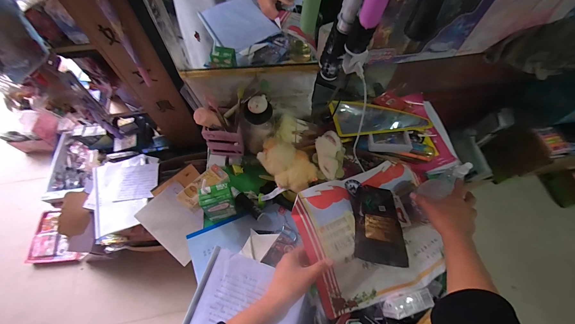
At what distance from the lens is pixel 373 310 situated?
0.497 m

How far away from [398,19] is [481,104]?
788mm

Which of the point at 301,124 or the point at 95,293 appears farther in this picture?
the point at 95,293

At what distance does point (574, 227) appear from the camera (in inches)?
49.64

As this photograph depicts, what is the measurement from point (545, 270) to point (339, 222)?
4.866 ft

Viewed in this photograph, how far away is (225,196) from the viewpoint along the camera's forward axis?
512 mm

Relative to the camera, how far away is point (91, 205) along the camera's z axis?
1006mm

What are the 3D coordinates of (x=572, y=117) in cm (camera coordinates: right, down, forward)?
(115.4, -17.8, 102.2)

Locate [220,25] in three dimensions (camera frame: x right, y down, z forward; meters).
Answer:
(-0.250, -0.503, 0.934)

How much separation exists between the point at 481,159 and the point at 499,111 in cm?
28.0

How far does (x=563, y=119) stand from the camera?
3.385ft

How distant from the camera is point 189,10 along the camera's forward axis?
3.604 feet

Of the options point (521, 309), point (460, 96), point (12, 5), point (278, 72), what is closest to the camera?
point (278, 72)

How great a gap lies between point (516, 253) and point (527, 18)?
1183 mm

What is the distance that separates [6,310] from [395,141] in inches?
69.32

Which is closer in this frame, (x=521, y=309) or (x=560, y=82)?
(x=560, y=82)

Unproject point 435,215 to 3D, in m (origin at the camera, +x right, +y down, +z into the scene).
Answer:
(0.260, 0.094, 0.443)

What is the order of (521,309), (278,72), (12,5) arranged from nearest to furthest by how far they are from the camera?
1. (278,72)
2. (12,5)
3. (521,309)

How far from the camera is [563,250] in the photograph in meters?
1.256

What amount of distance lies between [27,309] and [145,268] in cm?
51.3

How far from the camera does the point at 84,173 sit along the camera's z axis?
1340mm

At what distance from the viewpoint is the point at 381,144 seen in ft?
1.841

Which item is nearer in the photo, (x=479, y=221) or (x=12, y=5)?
(x=12, y=5)
